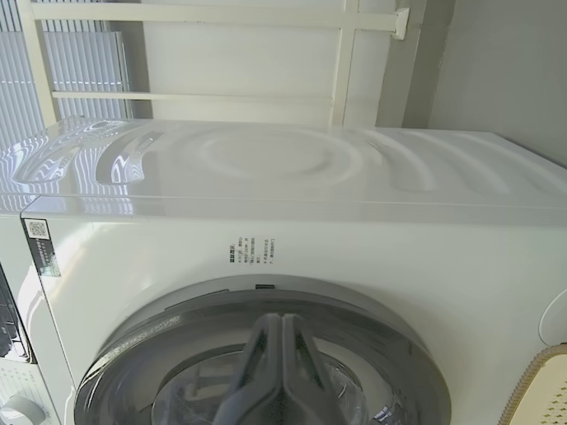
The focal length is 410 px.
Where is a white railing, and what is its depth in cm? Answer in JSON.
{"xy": [352, 21], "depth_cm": 101.1}
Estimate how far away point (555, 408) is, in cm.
49.2
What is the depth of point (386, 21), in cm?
101.6
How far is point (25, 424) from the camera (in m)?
0.53
